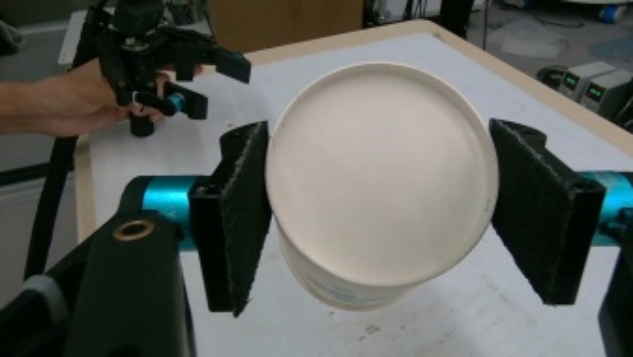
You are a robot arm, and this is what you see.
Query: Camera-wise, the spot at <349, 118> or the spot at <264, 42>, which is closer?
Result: The spot at <349, 118> is closest.
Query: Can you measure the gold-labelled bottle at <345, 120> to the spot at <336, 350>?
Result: I don't see the gold-labelled bottle anywhere in the frame.
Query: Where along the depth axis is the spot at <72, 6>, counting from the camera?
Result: The camera is 2.287 meters from the spot at <72, 6>.
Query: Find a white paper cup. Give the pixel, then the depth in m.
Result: <381, 182>, 0.097 meters
